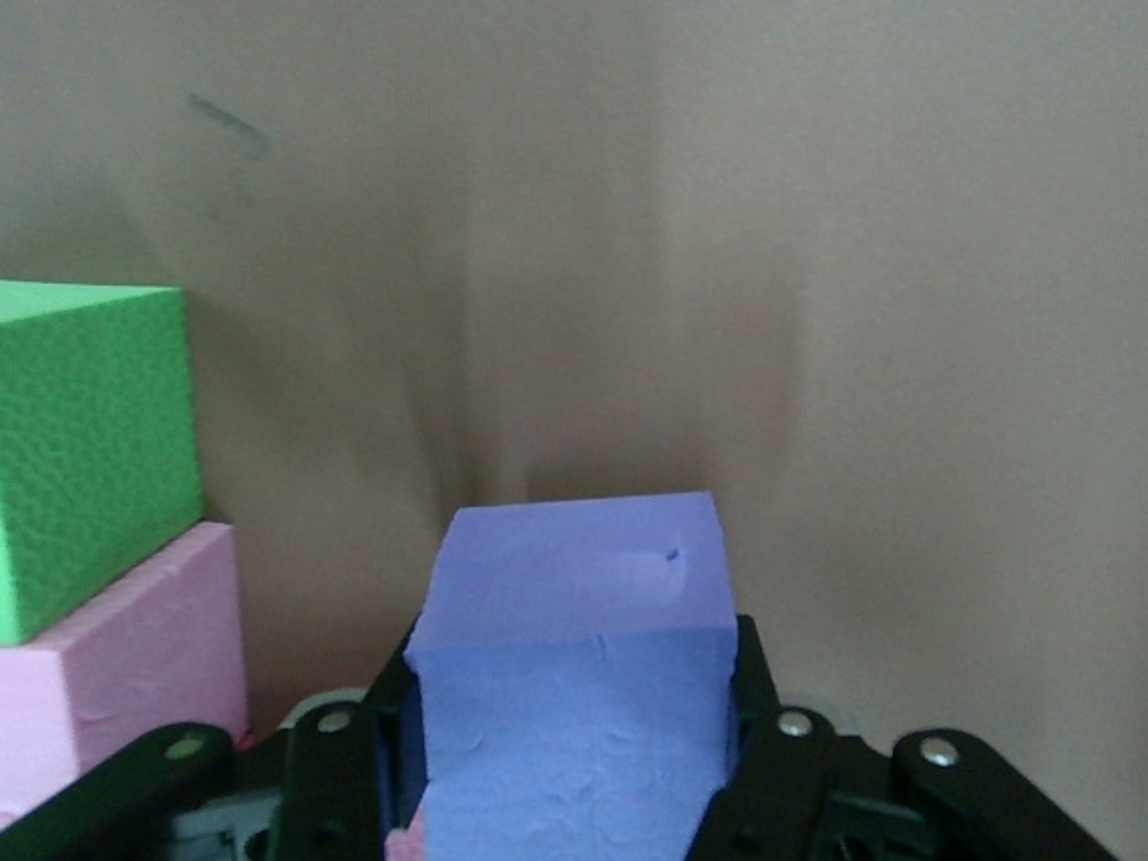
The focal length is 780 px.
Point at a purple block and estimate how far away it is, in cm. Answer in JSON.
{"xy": [571, 650], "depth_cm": 12.8}
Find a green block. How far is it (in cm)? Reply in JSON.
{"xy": [93, 483], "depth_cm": 15.8}
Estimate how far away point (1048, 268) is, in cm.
17.4
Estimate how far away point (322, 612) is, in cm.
20.3
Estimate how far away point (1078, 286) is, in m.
0.175
